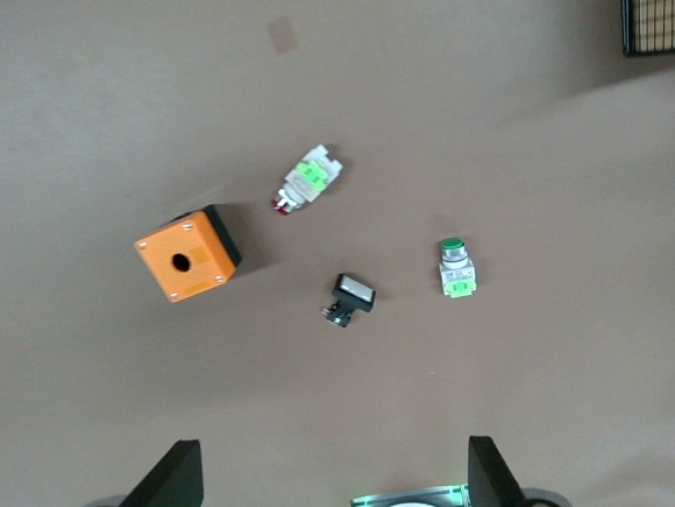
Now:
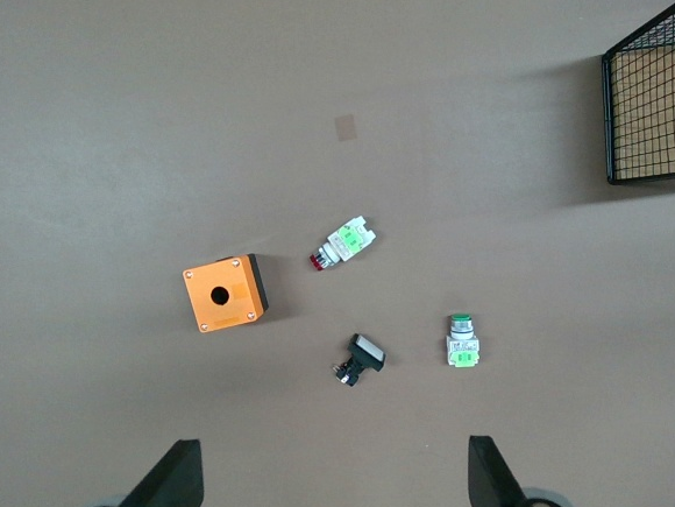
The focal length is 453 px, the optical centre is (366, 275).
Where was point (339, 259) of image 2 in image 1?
[304, 200]
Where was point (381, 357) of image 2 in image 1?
[369, 297]
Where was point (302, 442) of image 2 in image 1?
[305, 382]
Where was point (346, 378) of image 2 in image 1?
[337, 320]
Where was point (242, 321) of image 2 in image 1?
[211, 285]
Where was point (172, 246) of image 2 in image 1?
[123, 209]
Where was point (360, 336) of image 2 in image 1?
[344, 276]
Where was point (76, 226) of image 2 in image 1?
[14, 202]
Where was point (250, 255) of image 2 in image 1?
[208, 208]
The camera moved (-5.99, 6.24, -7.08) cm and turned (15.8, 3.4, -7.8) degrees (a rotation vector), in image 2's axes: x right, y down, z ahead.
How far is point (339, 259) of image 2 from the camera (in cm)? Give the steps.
In image 1: (304, 200)
Lens distortion: small
With the camera's turn undone = (304, 200) rotated by (-15.8, -3.4, 7.8) degrees = (279, 316)
Parallax in x = 279 - 339 = -60 px
Pixels from centre = 279 - 366 = -87 px
Depth = (focal length * move right - pixels from centre * move ahead) / parallax = (453 * (-5.99) - (-87) * (-7.08)) / (-60) = (-2713.47 - 615.96) / (-60) = -3329.43 / (-60) = 55.5 cm
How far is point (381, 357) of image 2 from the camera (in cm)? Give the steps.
In image 1: (369, 297)
Lens distortion: small
With the camera's turn undone = (369, 297) rotated by (-15.8, -3.4, 7.8) degrees = (329, 425)
Parallax in y = 425 - 357 = 68 px
Pixels from centre = 425 - 275 = 150 px
Depth = (focal length * move down - pixels from centre * move ahead) / parallax = (453 * 6.24 - 150 * (-7.08)) / 68 = (2826.72 - (-1062)) / 68 = 3888.72 / 68 = 57.2 cm
